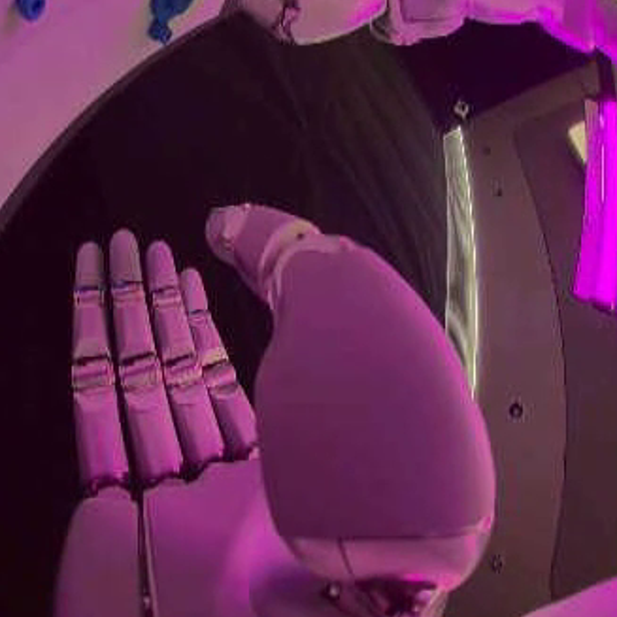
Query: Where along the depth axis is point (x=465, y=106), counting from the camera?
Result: About 206.4 cm.
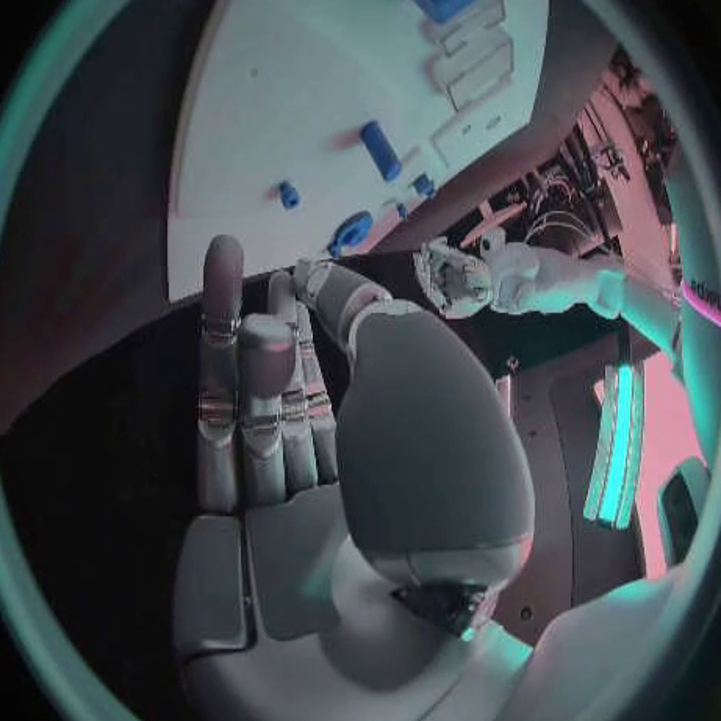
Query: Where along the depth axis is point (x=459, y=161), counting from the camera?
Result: About 24.9 cm.
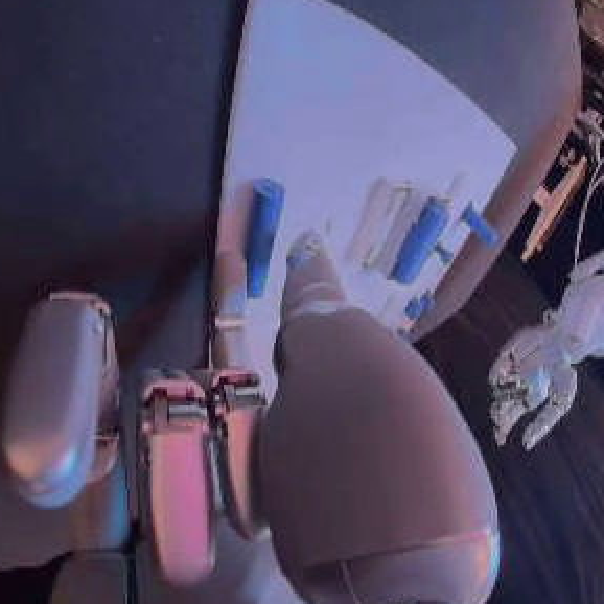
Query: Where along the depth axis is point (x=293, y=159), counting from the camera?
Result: About 13.3 cm.
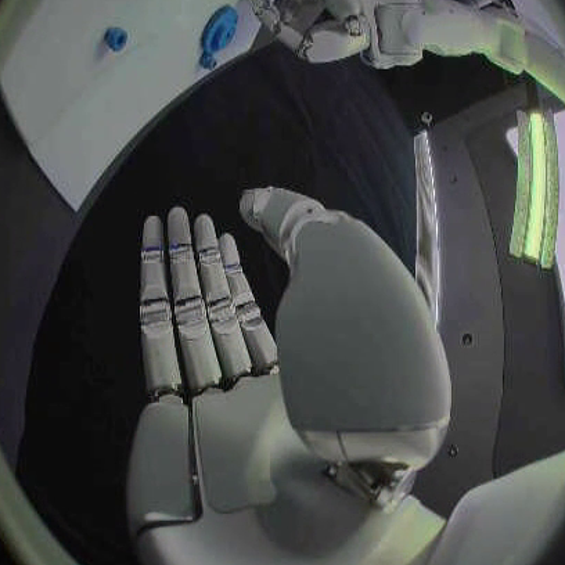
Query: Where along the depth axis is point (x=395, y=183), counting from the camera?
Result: About 135.0 cm.
